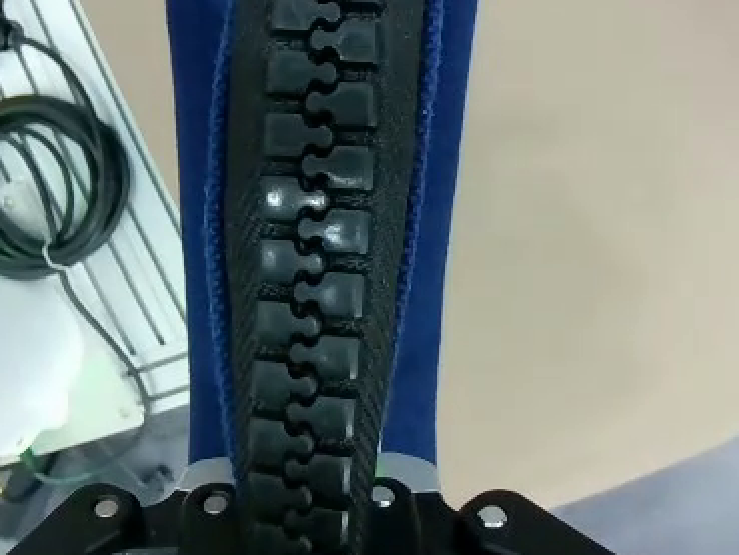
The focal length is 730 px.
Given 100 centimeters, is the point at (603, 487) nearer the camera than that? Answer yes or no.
yes
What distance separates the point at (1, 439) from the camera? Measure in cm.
46.8 centimeters
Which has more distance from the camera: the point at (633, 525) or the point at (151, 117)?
the point at (633, 525)
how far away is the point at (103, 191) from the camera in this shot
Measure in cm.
52.3 centimeters
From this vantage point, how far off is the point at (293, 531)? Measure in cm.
8.5 centimeters
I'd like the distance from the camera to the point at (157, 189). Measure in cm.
54.4 centimeters
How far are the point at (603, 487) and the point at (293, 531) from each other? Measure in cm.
46.4 centimeters
